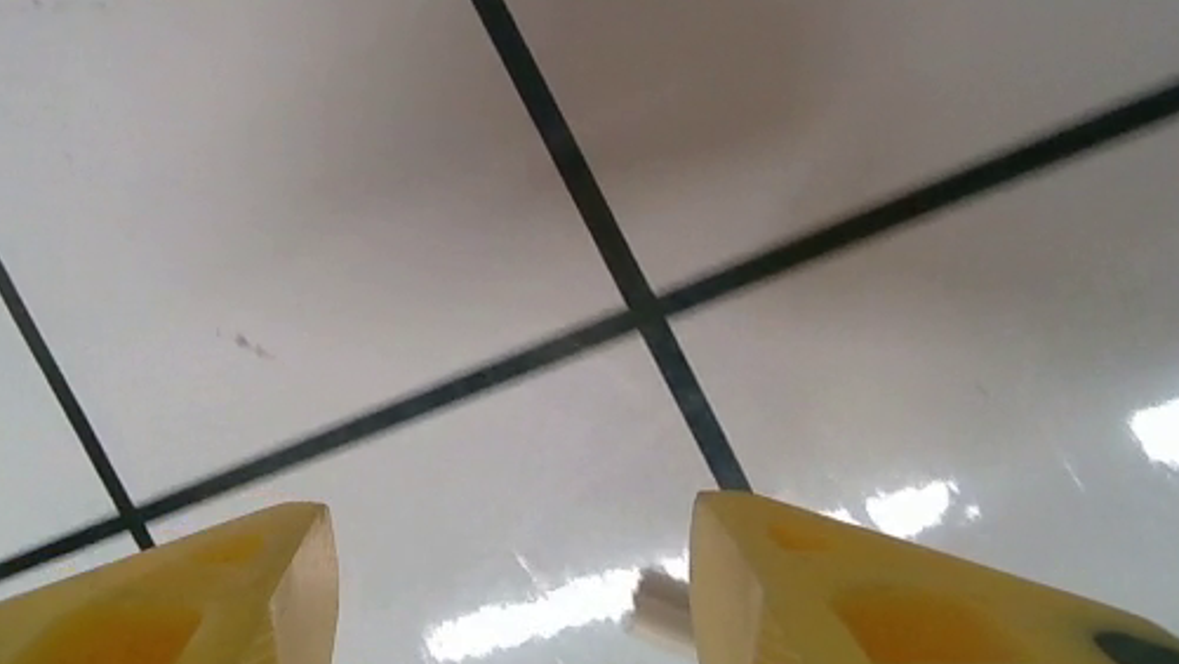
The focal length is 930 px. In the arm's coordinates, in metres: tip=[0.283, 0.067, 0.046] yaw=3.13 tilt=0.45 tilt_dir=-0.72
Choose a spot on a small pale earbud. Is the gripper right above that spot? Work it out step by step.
Small pale earbud: pixel (660, 601)
Going straight down, the gripper lands at: (598, 411)
Error right in the picture: about 0.008 m
Error up in the picture: about -0.028 m
Picture right, in the arm's axes = (cos(yaw), sin(yaw)) = (cos(3.13), sin(3.13)) = (-1.000, 0.012)
Picture up, in the arm's axes = (-sin(yaw), cos(yaw)) = (-0.012, -1.000)
Move = error right * picture right + error up * picture up = 0.008 * (-1.000, 0.012) + (-0.028) * (-0.012, -1.000) = (-0.008, 0.028) m
Target = tip + move = (0.283, 0.067) + (-0.008, 0.028) = (0.275, 0.095) m
Distance to move = sqrt((-0.008)^2 + 0.028^2) = 0.029 m
Lined up (within 0.02 m)? 0.029 >= 0.02, so no
